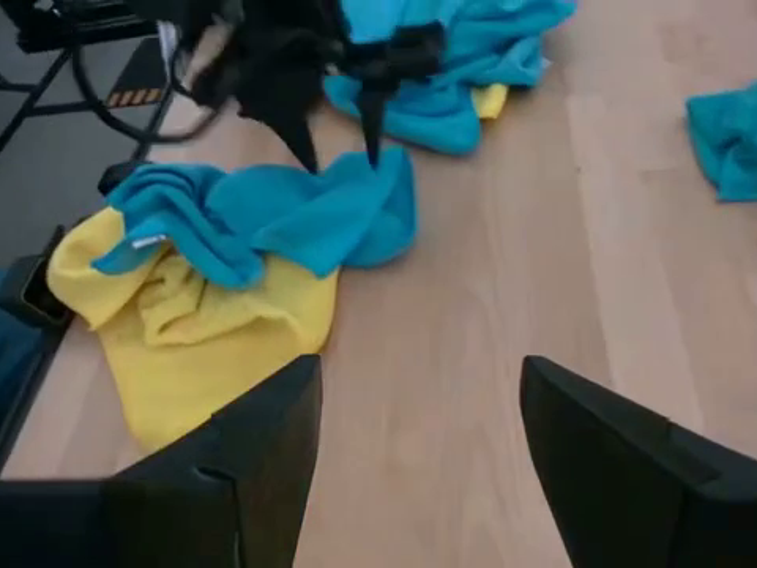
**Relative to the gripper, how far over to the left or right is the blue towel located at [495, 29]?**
Right: 0.092 m

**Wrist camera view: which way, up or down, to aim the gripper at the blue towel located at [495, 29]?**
Up

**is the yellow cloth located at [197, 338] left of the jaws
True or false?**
True

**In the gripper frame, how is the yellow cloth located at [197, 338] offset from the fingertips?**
Left: 0.147 m, down: 0.114 m and forward: 0.247 m

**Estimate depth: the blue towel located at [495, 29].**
0.454 m

